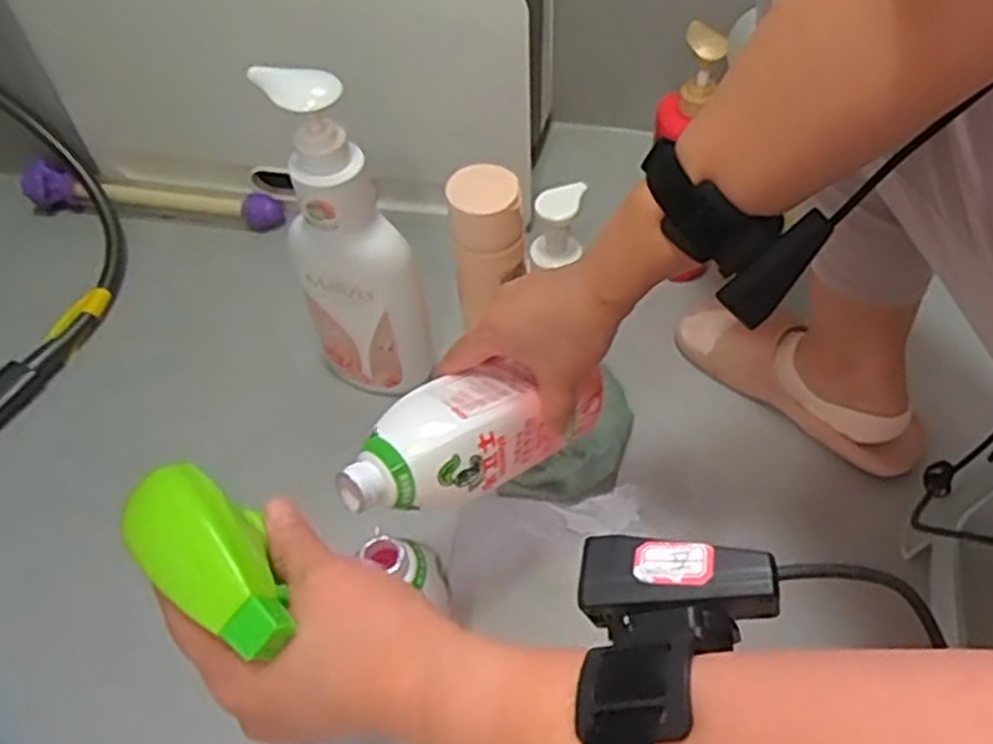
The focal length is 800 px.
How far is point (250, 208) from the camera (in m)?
0.855
